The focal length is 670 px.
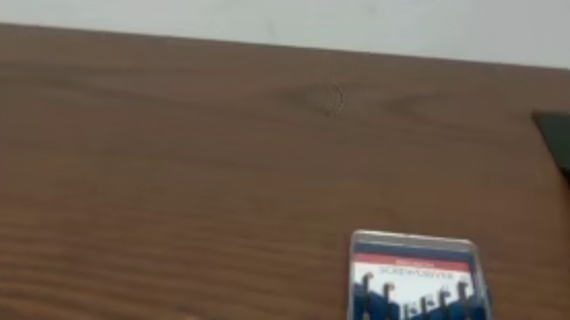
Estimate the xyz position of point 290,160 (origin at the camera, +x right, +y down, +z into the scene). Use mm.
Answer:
(4, -1, 468)

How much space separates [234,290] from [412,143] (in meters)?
0.193

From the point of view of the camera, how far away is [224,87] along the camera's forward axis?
1.815 ft

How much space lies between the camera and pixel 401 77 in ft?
1.913

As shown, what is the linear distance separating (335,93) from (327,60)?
0.061m

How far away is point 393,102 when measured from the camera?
54.2 centimetres

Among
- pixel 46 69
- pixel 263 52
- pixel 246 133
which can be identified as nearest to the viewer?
pixel 246 133

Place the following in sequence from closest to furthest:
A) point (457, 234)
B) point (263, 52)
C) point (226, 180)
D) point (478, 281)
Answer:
point (478, 281), point (457, 234), point (226, 180), point (263, 52)

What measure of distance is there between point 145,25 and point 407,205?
1.088 ft

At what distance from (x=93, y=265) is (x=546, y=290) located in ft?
0.807

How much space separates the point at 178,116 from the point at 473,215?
0.750 ft

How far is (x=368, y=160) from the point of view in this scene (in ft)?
1.544

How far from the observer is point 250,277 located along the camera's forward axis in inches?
14.57

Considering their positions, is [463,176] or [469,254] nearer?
[469,254]

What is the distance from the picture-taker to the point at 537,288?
0.369 meters

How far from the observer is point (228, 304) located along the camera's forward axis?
0.354 meters

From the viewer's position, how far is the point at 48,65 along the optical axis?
0.579 metres

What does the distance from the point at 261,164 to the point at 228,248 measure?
0.289 feet

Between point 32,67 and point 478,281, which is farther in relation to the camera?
point 32,67

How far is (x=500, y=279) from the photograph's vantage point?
1.227 ft

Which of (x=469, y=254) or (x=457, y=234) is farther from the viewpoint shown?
(x=457, y=234)

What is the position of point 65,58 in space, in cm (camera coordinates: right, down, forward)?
(-19.2, -8.9, 58.7)

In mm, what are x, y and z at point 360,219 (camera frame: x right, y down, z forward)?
(46, 36, 415)
